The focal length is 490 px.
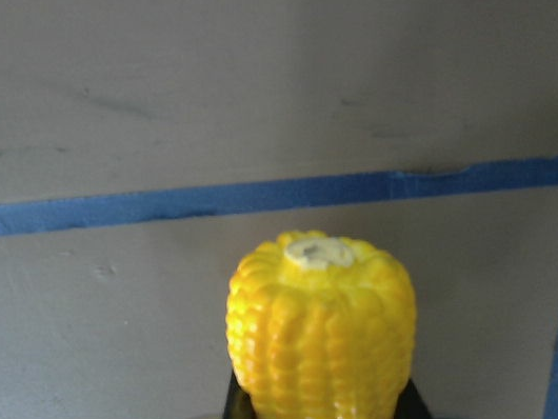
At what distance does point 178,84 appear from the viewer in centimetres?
13.6

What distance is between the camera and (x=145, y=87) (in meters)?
0.14

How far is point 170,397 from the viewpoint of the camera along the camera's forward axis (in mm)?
176

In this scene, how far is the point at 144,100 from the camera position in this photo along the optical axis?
137 mm

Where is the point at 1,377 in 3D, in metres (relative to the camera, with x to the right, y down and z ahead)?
(-0.097, 0.059, 0.169)

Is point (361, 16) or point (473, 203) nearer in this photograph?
point (361, 16)

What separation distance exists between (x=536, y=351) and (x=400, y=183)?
8.7 cm

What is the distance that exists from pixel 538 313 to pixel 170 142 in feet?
0.46

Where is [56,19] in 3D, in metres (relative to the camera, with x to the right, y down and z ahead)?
(-0.059, -0.050, 0.129)

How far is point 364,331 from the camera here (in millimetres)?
117

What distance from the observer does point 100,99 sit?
0.14m

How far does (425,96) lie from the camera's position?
0.14 m

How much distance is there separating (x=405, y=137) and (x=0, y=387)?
162 millimetres

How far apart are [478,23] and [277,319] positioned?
0.10m

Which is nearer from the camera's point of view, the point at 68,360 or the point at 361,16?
the point at 361,16

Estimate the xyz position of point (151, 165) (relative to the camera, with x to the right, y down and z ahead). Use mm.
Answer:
(-38, -13, 144)

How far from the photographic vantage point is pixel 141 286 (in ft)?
0.52

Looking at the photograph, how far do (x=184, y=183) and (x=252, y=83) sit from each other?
0.118 feet

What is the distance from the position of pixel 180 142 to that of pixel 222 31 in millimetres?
33

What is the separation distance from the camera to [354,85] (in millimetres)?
139

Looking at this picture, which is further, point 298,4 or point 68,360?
point 68,360
